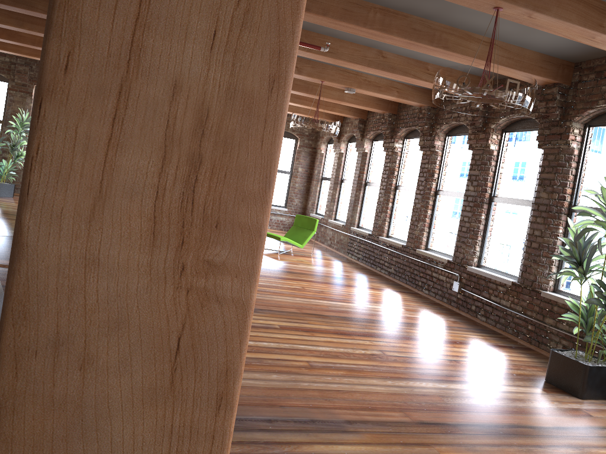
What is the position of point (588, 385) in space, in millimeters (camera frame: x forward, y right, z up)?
(4585, 2497, -1602)

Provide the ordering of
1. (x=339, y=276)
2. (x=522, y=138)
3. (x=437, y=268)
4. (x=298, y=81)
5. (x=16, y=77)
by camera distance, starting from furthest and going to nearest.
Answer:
(x=16, y=77)
(x=298, y=81)
(x=339, y=276)
(x=437, y=268)
(x=522, y=138)

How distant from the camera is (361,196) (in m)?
11.7

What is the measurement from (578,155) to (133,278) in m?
6.52

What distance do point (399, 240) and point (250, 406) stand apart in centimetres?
692

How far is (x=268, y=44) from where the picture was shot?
655 millimetres

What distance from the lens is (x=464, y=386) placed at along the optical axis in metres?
4.41

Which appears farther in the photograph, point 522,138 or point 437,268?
point 437,268

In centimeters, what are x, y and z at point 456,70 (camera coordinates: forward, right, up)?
(403, 118, 102)

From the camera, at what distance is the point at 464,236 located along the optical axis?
7.74 meters

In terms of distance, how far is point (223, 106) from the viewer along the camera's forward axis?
65cm

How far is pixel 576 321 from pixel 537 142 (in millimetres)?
2668

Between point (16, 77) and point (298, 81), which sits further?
point (16, 77)

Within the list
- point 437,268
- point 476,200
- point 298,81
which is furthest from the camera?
point 298,81

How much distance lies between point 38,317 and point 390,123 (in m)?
10.1

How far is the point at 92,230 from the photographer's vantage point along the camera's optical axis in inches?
24.1

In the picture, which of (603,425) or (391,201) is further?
(391,201)

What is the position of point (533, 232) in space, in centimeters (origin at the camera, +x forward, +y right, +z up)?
(643, 283, -36)

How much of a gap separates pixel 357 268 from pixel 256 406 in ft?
23.4

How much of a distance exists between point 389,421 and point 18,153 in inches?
455

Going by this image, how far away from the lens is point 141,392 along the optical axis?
0.64 meters

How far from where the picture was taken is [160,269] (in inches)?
25.1

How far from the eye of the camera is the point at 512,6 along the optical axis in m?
4.18
